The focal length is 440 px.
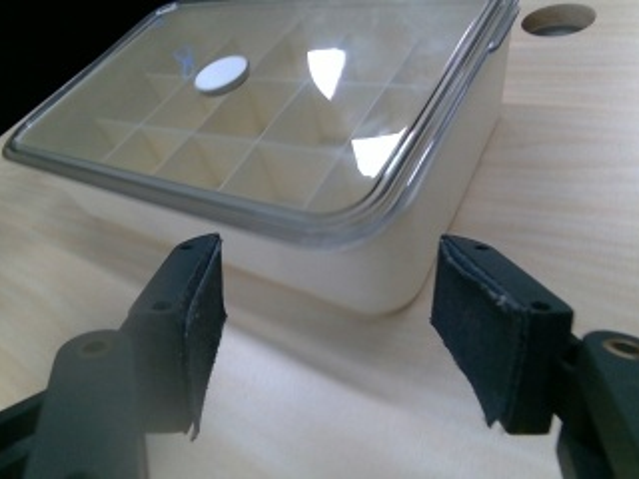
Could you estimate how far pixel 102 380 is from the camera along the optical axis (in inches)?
2.30

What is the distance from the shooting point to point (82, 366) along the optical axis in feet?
0.20

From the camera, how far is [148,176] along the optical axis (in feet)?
0.71

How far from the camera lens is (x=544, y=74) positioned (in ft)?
1.02

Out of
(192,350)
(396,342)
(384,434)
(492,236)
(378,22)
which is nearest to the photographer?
(192,350)

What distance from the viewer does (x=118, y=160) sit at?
30.2cm

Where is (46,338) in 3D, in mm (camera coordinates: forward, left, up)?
(270, 178, -64)

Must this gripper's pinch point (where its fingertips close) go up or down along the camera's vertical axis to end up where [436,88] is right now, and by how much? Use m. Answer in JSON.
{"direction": "up", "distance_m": 0.073}

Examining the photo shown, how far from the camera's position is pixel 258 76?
320 mm

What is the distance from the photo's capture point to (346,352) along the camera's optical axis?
215 millimetres

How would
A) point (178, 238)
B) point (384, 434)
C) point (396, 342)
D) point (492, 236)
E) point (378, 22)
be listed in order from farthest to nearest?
point (378, 22), point (178, 238), point (492, 236), point (396, 342), point (384, 434)

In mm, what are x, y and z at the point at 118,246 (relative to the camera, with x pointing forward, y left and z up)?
(308, 147, -5)

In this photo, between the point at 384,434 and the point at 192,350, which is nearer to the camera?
the point at 192,350

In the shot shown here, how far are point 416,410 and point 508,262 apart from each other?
12.3 cm

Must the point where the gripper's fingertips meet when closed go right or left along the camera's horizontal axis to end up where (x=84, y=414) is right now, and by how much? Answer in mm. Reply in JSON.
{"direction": "left", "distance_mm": 31}

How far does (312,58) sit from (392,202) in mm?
192

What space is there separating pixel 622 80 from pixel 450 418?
0.25 meters

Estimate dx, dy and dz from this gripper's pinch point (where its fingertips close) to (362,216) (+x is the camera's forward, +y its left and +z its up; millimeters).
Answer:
(52, -15, 15)

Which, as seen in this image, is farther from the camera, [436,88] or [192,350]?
[436,88]

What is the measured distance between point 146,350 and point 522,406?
0.06 m

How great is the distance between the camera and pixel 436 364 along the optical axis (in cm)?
20.2

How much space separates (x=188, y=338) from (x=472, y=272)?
0.181ft

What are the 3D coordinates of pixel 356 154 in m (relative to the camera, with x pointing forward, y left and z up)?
(0.237, -0.020, 0.046)

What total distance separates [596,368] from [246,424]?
0.563 ft

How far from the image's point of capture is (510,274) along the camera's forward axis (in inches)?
3.32

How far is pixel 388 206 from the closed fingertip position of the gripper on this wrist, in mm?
60

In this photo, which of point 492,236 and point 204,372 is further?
point 492,236
